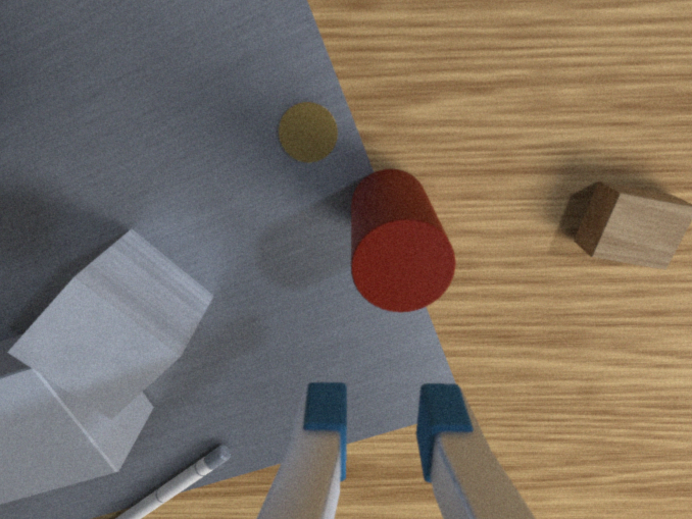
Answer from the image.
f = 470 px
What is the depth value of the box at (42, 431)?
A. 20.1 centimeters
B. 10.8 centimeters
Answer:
A
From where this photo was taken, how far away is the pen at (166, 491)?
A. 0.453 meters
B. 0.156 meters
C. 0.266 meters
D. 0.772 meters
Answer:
C
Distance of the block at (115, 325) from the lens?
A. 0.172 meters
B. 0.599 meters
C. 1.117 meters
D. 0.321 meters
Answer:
A
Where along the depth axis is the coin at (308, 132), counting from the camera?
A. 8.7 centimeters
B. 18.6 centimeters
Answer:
B
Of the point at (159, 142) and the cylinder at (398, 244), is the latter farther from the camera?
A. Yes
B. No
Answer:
B
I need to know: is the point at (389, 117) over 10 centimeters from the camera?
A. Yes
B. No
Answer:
A
